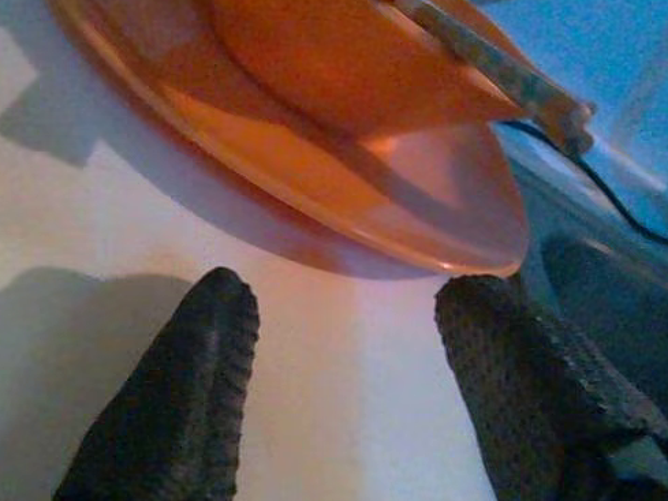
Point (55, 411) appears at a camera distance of 0.079m.
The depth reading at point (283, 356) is 0.114m.
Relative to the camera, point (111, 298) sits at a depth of 0.100m.
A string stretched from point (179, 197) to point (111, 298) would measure 0.037m.
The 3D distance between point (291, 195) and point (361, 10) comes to 0.049m.
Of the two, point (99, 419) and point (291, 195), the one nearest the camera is point (99, 419).
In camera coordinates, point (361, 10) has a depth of 0.138m.
